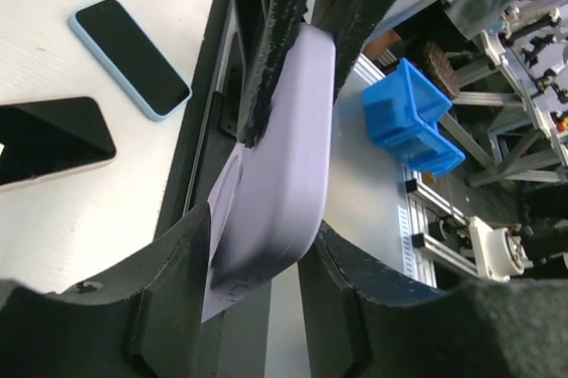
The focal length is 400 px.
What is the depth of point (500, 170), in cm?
377.2
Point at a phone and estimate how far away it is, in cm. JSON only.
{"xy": [104, 24], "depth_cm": 44.4}
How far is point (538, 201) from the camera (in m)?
4.012
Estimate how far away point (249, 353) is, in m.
0.436
